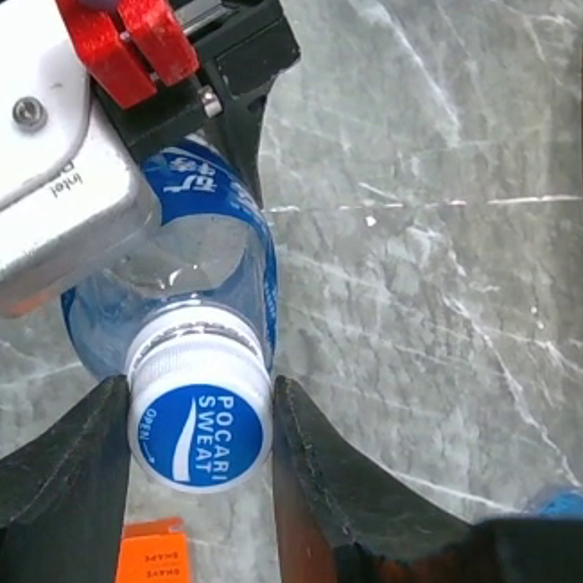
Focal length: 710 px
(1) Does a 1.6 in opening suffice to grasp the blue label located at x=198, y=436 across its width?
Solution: yep
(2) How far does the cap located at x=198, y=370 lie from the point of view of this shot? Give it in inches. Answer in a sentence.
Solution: It's roughly 5.3 in from the lens.
